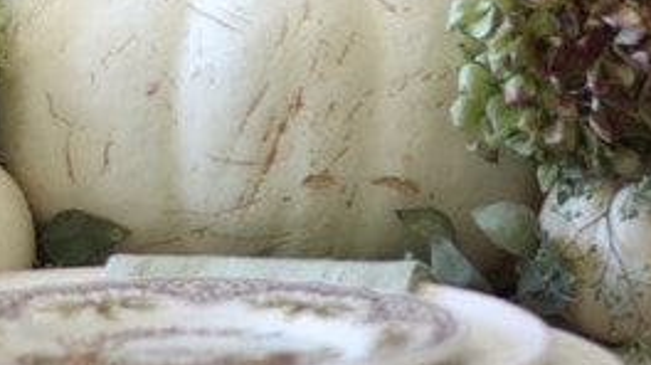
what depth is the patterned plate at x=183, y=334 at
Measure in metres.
1.23

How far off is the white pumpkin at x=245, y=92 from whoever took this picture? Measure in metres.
1.39

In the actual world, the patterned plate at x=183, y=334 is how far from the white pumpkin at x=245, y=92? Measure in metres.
0.17

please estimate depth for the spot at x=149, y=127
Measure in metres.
1.40

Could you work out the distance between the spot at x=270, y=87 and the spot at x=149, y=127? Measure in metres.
0.05

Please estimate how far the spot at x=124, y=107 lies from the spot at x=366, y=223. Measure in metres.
0.10

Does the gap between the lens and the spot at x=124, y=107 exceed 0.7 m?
Yes

